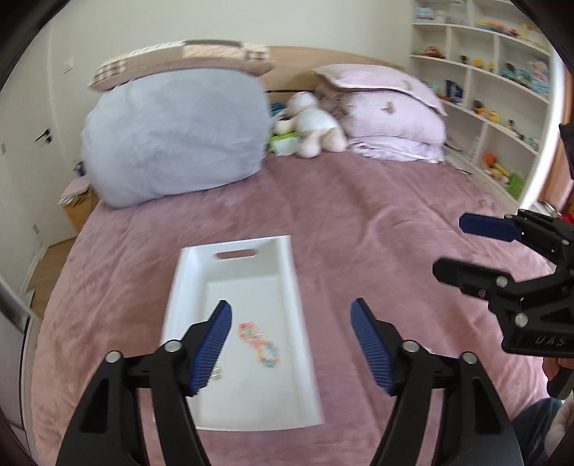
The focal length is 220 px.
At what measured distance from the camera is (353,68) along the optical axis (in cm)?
67.8

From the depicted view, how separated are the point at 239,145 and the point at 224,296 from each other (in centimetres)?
39.7

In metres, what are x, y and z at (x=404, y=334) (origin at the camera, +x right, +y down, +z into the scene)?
(0.191, 0.145, 0.310)

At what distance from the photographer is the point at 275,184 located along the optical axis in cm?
66.6

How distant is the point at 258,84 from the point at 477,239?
0.84 metres

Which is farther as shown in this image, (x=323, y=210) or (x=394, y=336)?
(x=323, y=210)

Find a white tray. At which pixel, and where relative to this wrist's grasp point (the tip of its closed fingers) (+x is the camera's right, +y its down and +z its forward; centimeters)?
(289, 287), offset (0.0, 1.9, 16.4)

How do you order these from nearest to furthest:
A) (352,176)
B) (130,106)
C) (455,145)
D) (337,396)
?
(337,396)
(130,106)
(352,176)
(455,145)

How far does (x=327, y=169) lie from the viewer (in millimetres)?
693

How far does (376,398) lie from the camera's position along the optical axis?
9.93 inches

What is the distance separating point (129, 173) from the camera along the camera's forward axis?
0.46m

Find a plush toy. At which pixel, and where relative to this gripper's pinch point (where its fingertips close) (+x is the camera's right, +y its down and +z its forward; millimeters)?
[316,125], offset (109, -524, 656)

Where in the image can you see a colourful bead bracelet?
(259, 345)

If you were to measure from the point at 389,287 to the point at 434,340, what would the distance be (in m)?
0.14

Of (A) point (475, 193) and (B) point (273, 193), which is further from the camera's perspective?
(A) point (475, 193)

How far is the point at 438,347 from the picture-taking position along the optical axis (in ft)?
0.93

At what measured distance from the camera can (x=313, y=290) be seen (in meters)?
0.40

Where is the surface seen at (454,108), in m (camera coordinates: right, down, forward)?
(1.033, -0.870, 0.869)

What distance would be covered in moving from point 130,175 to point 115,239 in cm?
18.3

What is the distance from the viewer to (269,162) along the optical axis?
78.9 centimetres
